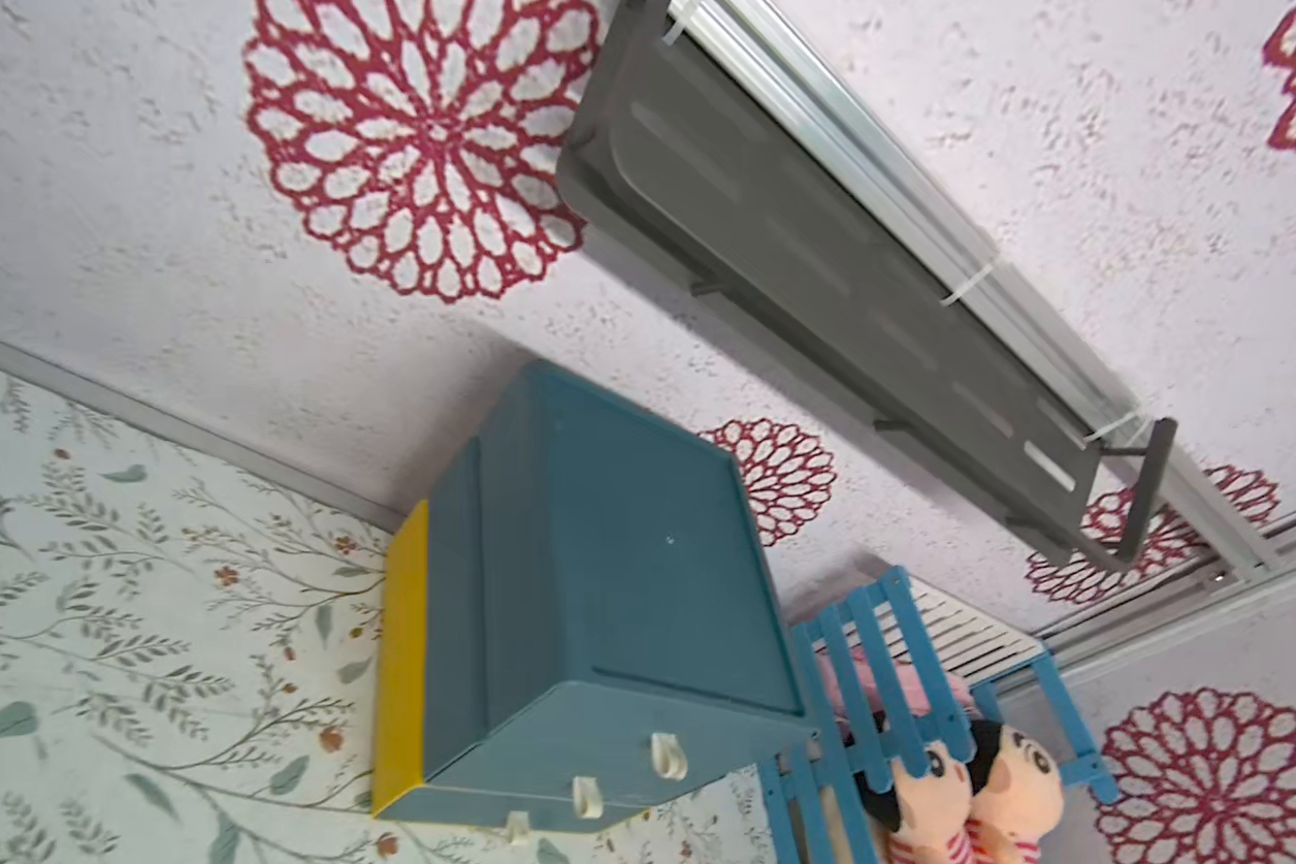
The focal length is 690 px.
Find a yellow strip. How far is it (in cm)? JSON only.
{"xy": [401, 663], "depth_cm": 46.6}
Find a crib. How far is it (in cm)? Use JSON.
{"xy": [835, 852], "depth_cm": 64.6}
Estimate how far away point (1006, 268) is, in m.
0.426
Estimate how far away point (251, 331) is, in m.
0.484
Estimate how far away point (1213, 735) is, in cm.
68.9
